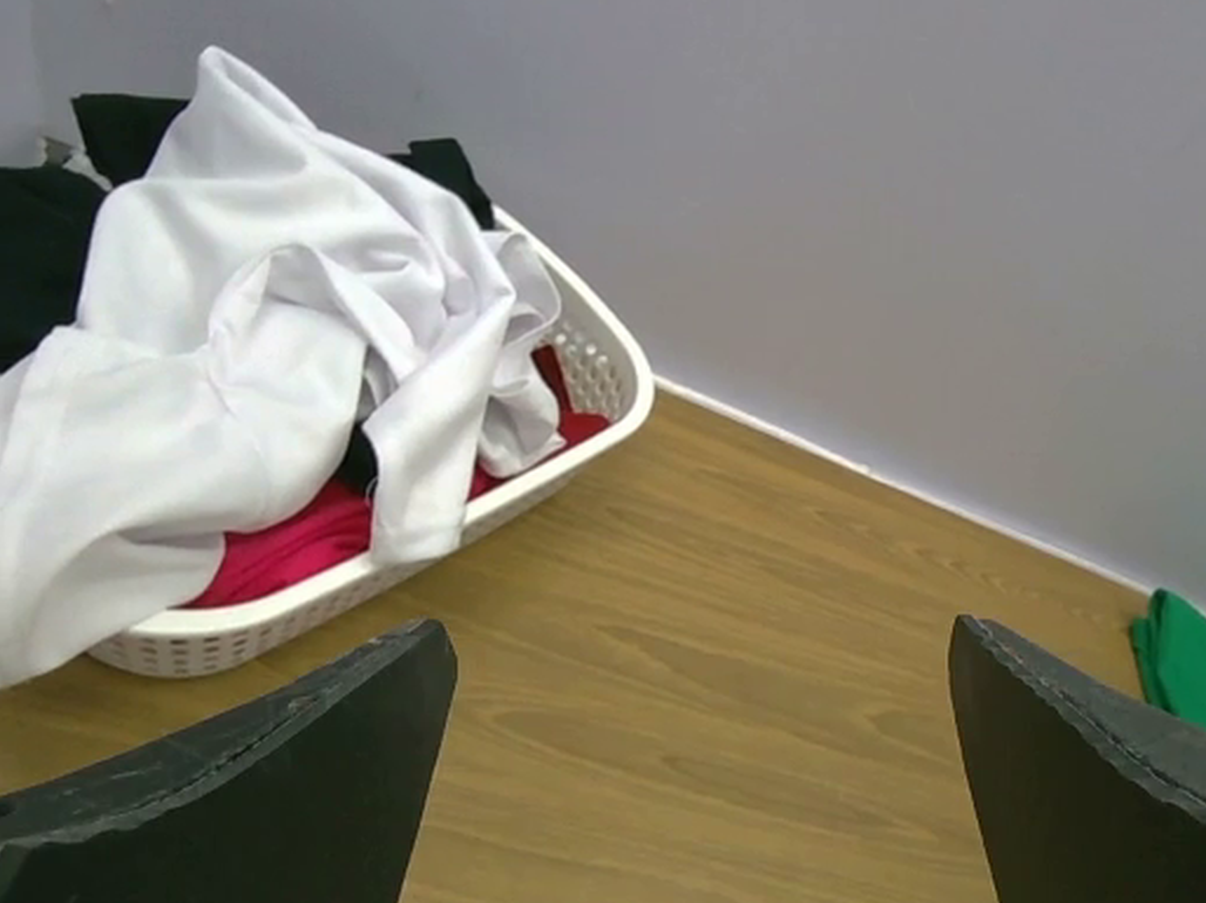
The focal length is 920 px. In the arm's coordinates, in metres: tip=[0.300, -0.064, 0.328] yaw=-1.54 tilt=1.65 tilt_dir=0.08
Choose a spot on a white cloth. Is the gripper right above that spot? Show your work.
White cloth: at (285, 284)
Going straight down, the gripper lands: below the picture
Offset right in the picture ~ -0.130 m
Offset up in the picture ~ 0.266 m
Picture right, in the arm's axes = (cos(yaw), sin(yaw)) = (cos(-1.54), sin(-1.54)) = (0.031, -1.000)
Picture up, in the arm's axes = (-sin(yaw), cos(yaw)) = (1.000, 0.031)
Move = offset right * picture right + offset up * picture up = -0.130 * (0.031, -1.000) + 0.266 * (1.000, 0.031) = (0.262, 0.138) m
New position = tip + move = (0.300, -0.064) + (0.262, 0.138) = (0.562, 0.074) m
Distance to move = sqrt(0.262**2 + 0.138**2) = 0.296 m
Lined up (within 0.02 m)? 0.296 >= 0.02, so no
